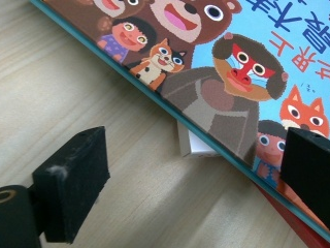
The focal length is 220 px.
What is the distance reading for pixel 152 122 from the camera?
13.4 cm

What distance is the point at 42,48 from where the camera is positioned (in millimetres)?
136

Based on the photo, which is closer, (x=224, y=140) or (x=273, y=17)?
(x=224, y=140)

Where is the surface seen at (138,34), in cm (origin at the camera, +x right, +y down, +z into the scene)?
(-1.3, -4.6, 11.6)

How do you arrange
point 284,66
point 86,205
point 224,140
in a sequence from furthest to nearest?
point 284,66
point 224,140
point 86,205

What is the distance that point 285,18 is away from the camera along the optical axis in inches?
5.59

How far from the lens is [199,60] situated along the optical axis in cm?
11.9

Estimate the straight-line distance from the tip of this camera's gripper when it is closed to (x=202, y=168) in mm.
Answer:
27

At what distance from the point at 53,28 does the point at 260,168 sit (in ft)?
0.475

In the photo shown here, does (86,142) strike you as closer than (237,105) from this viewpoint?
Yes

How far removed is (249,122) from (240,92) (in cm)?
1.7

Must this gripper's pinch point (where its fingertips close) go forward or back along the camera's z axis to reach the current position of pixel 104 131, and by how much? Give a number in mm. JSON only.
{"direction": "back", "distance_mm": 27}

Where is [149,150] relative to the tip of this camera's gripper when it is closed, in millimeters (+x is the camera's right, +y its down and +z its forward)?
(-23, 7, 15)

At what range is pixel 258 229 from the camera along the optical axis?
125mm

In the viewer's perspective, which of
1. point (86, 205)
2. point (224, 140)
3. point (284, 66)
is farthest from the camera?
point (284, 66)

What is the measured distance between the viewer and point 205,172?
0.130 m

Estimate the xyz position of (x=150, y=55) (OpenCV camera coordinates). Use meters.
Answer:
(-0.007, -0.035, 0.113)

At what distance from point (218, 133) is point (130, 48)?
2.35 inches

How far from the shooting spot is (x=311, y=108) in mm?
123

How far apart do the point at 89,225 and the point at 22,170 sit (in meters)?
0.043

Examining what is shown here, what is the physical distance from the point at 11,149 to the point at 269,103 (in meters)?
0.136

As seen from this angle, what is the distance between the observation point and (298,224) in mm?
122

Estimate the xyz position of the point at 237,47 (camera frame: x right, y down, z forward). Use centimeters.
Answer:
(4.2, -4.5, 12.8)

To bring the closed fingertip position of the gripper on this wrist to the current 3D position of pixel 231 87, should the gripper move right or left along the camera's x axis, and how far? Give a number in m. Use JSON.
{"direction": "right", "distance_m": 0.021}

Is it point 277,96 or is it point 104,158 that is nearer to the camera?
point 104,158

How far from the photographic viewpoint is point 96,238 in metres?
0.109
